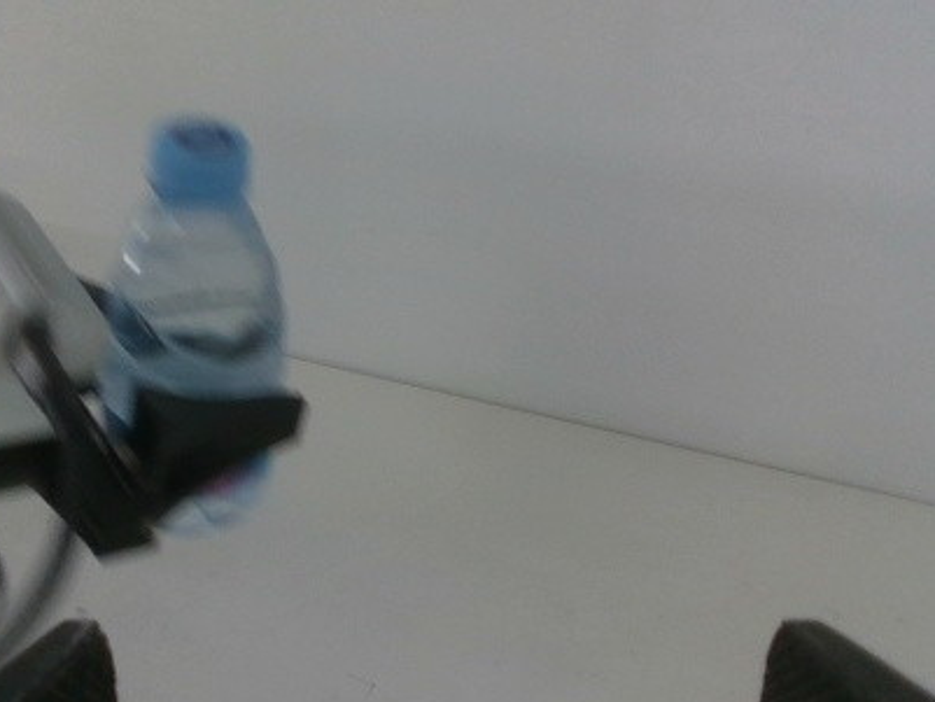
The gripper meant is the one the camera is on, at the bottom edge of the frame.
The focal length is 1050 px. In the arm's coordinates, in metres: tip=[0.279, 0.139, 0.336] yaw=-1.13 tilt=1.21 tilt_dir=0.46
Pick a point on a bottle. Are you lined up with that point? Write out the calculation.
Bottle: pixel (201, 304)
Where the gripper would land if lowered vertically: below the picture
Error right in the picture ≈ -0.067 m
Error up in the picture ≈ 0.198 m
Picture right, in the arm's axes = (cos(yaw), sin(yaw)) = (cos(-1.13), sin(-1.13)) = (0.427, -0.904)
Picture up, in the arm's axes = (-sin(yaw), cos(yaw)) = (0.904, 0.427)
Move = error right * picture right + error up * picture up = -0.067 * (0.427, -0.904) + 0.198 * (0.904, 0.427) = (0.150, 0.145) m
New position = tip + move = (0.279, 0.139) + (0.150, 0.145) = (0.429, 0.284) m
Distance to move = sqrt(0.150^2 + 0.145^2) = 0.209 m
Lined up (within 0.02 m)? 0.209 >= 0.02, so no
